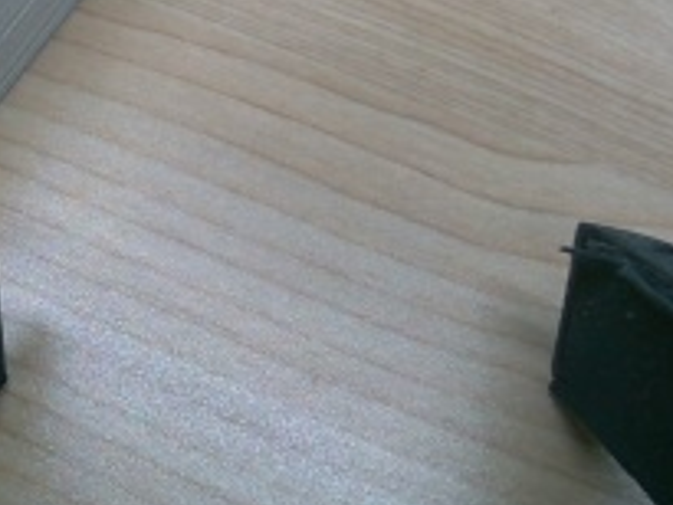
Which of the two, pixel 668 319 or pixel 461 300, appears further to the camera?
pixel 461 300

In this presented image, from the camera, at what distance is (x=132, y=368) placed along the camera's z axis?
10.1 cm

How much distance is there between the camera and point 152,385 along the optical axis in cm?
10.0

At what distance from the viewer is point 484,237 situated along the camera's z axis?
11.9 cm

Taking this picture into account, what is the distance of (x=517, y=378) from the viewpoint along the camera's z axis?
0.109m

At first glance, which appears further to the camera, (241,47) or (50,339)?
(241,47)

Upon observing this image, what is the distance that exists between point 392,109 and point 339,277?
34 millimetres

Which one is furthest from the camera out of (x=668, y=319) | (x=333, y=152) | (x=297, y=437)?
(x=333, y=152)

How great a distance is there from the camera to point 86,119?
0.118m

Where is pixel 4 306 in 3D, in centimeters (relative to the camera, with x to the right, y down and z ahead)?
(-5.0, 0.8, 10.1)

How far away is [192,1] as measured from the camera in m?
0.133

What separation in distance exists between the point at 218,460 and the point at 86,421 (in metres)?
0.019

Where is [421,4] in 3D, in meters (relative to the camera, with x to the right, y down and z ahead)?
(0.016, -0.048, 0.140)

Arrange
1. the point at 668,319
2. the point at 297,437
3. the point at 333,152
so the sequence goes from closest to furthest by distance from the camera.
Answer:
the point at 668,319 → the point at 297,437 → the point at 333,152

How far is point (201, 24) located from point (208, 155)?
0.030m

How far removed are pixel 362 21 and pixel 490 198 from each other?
0.042 metres

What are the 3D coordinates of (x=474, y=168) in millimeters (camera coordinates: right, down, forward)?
(22, -14, 124)

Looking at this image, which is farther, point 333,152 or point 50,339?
point 333,152

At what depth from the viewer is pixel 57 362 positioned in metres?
0.099

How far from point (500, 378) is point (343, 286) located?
26mm

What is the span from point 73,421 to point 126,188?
38 mm

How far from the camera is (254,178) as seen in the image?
0.117 meters

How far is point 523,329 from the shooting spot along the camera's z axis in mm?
113
